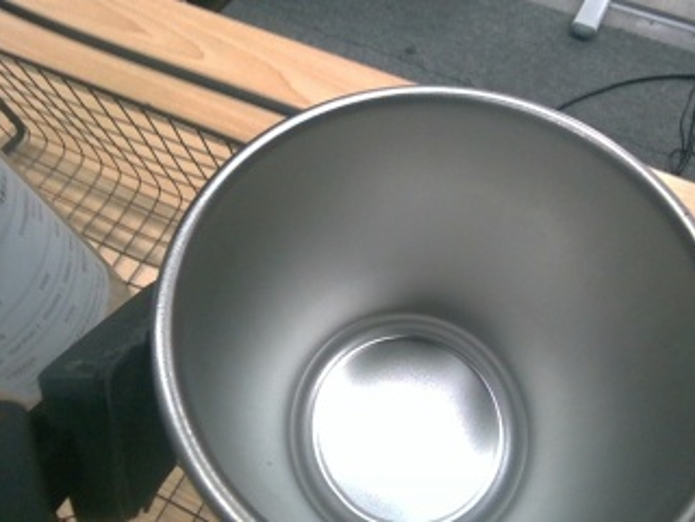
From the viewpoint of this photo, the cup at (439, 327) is 11.4 cm away.
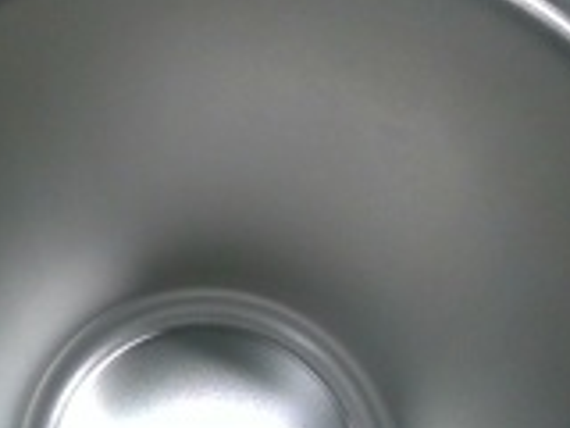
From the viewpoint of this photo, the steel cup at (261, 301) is 11.6 cm away.
